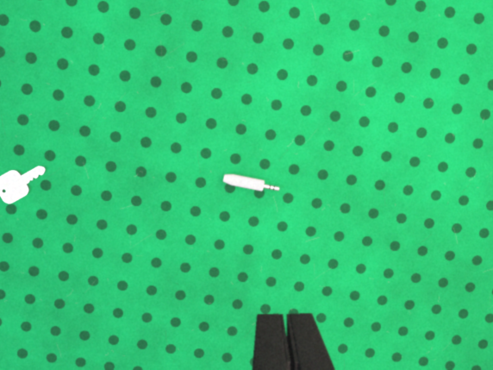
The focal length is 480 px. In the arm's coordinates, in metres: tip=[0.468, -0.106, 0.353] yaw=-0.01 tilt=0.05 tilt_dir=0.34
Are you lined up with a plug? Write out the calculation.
Plug: pixel (247, 182)
Going straight down, the gripper lands at: (248, 187)
Offset right in the image ≈ -0.001 m
Offset up in the image ≈ 0.004 m
Image right, in the arm's axes = (cos(yaw), sin(yaw)) = (cos(-0.01), sin(-0.01)) = (1.000, -0.010)
Image up, in the arm's axes = (-sin(yaw), cos(yaw)) = (0.010, 1.000)
Move = offset right · image right + offset up · image up = -0.001 · (1.000, -0.010) + 0.004 · (0.010, 1.000) = (-0.001, 0.004) m
New position = tip + move = (0.468, -0.106) + (-0.001, 0.004) = (0.467, -0.102) m
Distance to move = √((-0.001)² + 0.004²) = 0.004 m
Lined up (within 0.02 m)? 0.004 < 0.02, so yes
